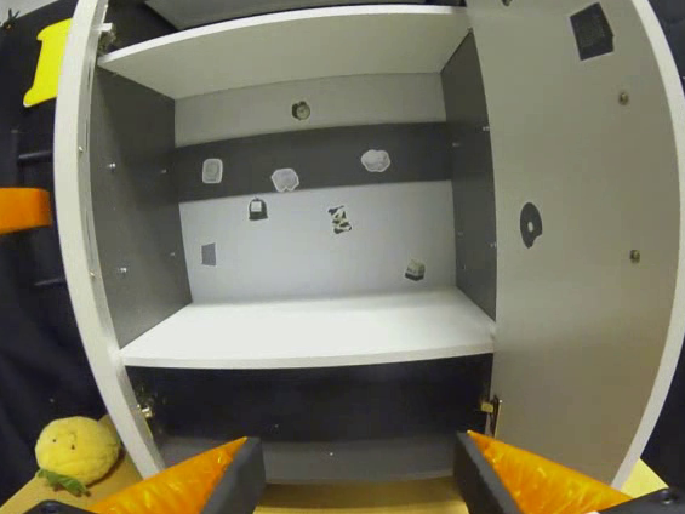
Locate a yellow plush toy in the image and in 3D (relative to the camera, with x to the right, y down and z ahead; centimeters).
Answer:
(80, 451), at (-45.4, 37.2, 47.2)

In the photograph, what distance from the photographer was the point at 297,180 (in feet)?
2.099

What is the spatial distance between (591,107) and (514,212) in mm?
157

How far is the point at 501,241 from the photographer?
1.216 feet

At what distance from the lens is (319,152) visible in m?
0.631

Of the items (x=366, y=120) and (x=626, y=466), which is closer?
(x=626, y=466)

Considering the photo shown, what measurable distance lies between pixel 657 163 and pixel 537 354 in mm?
215

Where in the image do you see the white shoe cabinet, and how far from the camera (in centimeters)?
(301, 326), 51.0 centimeters

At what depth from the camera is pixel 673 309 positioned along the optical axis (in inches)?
5.22

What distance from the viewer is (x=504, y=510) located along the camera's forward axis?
7.8 centimetres

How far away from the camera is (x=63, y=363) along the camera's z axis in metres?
0.684

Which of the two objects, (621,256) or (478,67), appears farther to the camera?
(478,67)

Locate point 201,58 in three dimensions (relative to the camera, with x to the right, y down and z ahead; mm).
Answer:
(-202, -323, 463)

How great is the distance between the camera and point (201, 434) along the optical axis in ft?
1.719

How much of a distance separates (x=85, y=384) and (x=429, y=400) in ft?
2.477

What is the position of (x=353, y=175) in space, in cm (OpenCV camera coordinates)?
(1.8, -15.5, 63.5)

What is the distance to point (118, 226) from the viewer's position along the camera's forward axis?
466mm

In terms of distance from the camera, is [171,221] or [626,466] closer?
[626,466]

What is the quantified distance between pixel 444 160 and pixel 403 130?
0.297 feet
